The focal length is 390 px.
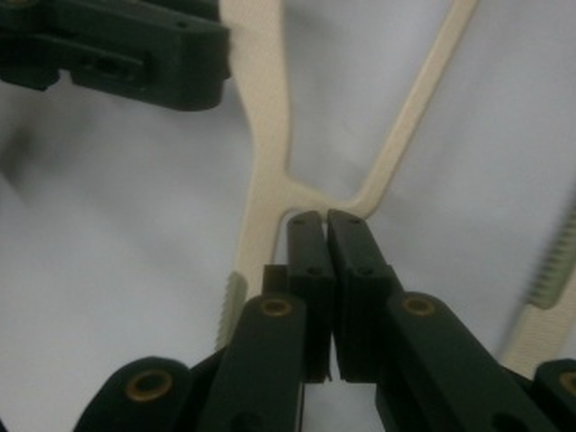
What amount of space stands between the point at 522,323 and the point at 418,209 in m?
0.041

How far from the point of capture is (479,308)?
0.361ft

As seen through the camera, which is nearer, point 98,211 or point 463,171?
point 463,171

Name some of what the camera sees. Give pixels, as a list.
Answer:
- hanger [261, 134]

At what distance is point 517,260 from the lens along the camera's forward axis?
0.354ft

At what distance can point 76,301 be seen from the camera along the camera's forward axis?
164mm

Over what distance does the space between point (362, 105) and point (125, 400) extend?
4.27 inches

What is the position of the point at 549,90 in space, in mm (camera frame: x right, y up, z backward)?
(73, 35, -109)

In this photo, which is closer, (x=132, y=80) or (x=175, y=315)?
(x=132, y=80)

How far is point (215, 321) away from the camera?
139 millimetres

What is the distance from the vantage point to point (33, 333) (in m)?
0.172

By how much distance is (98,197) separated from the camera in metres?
0.165

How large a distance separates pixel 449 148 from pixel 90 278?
0.146 meters

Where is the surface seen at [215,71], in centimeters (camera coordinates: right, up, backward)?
(-1.7, 3.4, -9.1)

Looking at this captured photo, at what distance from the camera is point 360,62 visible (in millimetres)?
129

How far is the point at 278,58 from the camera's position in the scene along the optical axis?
0.091 meters

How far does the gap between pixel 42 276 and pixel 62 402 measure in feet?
0.178

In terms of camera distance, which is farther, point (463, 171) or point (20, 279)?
point (20, 279)
